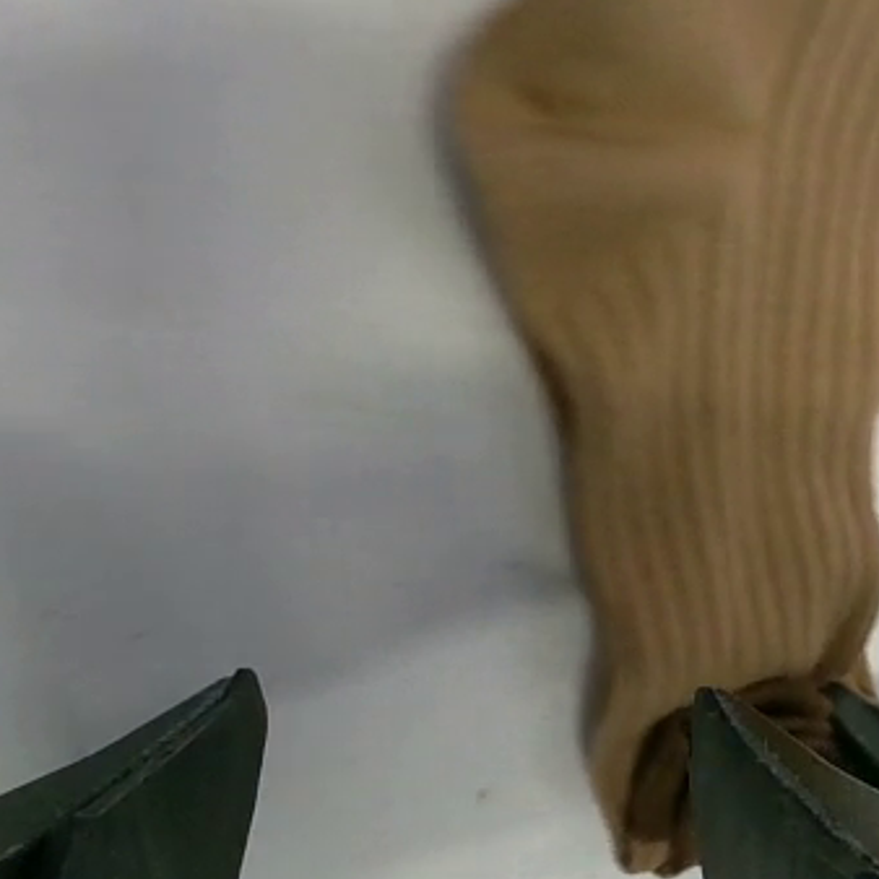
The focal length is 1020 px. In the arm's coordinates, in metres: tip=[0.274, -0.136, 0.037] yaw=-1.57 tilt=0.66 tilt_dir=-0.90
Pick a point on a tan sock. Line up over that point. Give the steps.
Tan sock: pixel (687, 126)
Going straight down, the gripper lands at: (387, 619)
Gap right in the image ≈ 0.047 m
Gap up in the image ≈ 0.076 m
Image right, in the arm's axes = (cos(yaw), sin(yaw)) = (cos(-1.57), sin(-1.57)) = (0.001, -1.000)
Image up, in the arm's axes = (-sin(yaw), cos(yaw)) = (1.000, 0.001)
Move = gap right · image right + gap up · image up = 0.047 · (0.001, -1.000) + 0.076 · (1.000, 0.001) = (0.076, -0.047) m
Target = tip + move = (0.274, -0.136) + (0.076, -0.047) = (0.350, -0.183) m
Distance to move = √(0.076² + (-0.047)²) = 0.089 m
Lined up before moving (within 0.02 m)? 0.089 ≥ 0.02, so no
